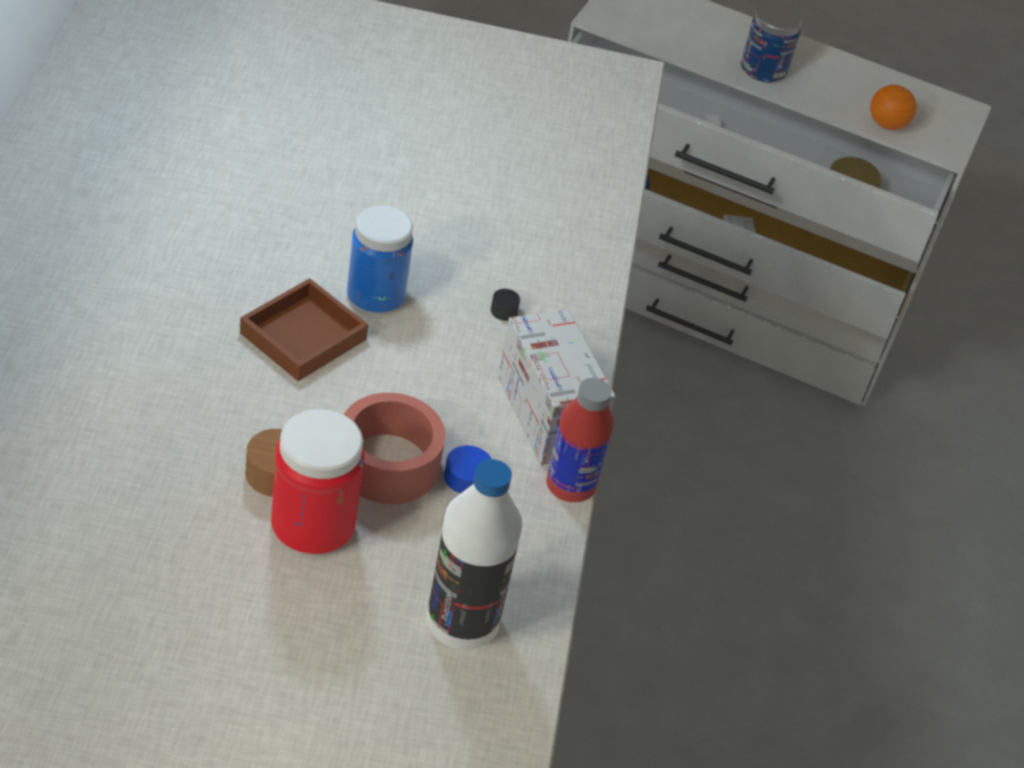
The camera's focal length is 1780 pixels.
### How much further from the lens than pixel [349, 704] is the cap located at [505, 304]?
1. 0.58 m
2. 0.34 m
2. 0.34 m

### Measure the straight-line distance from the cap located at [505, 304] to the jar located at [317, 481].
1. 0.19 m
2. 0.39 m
2. 0.39 m

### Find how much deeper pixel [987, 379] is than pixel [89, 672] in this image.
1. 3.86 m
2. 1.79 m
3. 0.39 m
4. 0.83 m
2. 1.79 m

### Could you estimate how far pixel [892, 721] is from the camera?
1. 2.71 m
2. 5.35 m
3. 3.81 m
1. 2.71 m

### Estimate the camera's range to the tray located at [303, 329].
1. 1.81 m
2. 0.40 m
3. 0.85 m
1. 1.81 m

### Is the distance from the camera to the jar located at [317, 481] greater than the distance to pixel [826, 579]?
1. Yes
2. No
2. No

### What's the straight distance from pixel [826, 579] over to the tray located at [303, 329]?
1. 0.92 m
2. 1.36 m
2. 1.36 m

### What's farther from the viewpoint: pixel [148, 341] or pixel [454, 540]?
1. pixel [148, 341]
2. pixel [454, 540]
1. pixel [148, 341]

